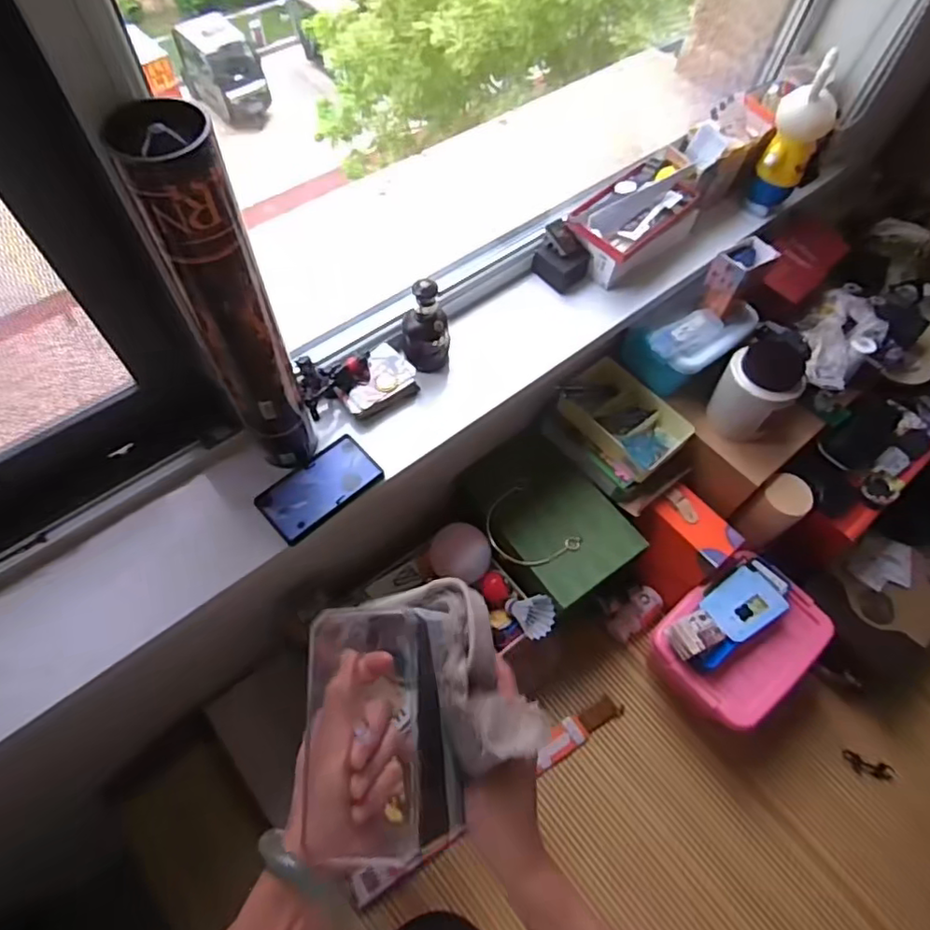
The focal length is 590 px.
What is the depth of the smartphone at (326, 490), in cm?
69.4
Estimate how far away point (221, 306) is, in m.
0.512
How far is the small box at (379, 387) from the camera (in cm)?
75.2
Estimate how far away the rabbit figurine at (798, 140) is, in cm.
87.8
